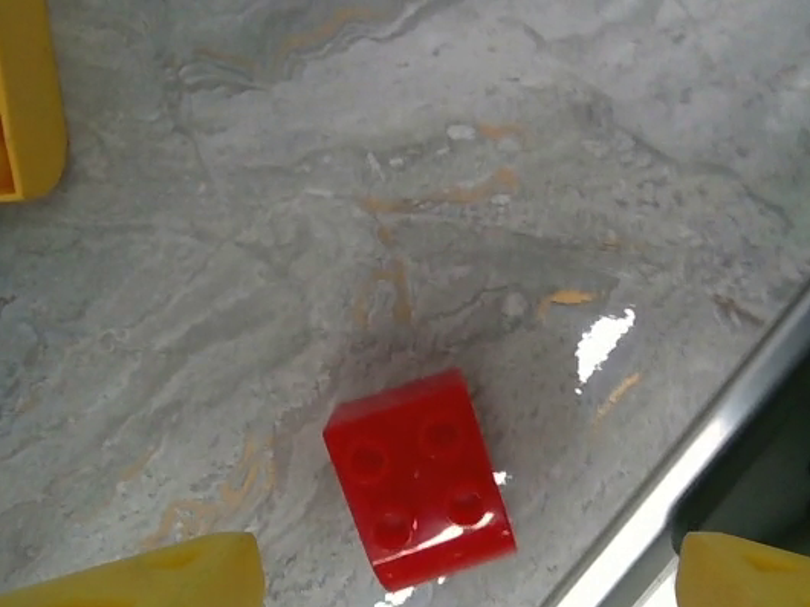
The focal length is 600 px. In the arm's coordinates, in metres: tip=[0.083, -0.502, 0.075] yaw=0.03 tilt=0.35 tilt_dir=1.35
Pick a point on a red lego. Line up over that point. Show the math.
Red lego: at (419, 477)
Going straight down, the gripper lands at: (454, 488)
Error right in the image ≈ -0.007 m
Error up in the image ≈ 0.002 m
Image right, in the arm's axes = (cos(yaw), sin(yaw)) = (cos(0.03), sin(0.03)) = (1.000, 0.030)
Image up, in the arm's axes = (-sin(yaw), cos(yaw)) = (-0.030, 1.000)
Move = error right × image right + error up × image up = -0.007 × (1.000, 0.030) + 0.002 × (-0.030, 1.000) = (-0.007, 0.002) m
Target = tip + move = (0.083, -0.502) + (-0.007, 0.002) = (0.076, -0.500) m
Distance to move = √((-0.007)² + 0.002²) = 0.007 m
Lined up to begin with (within 0.02 m)? 0.007 < 0.02, so yes
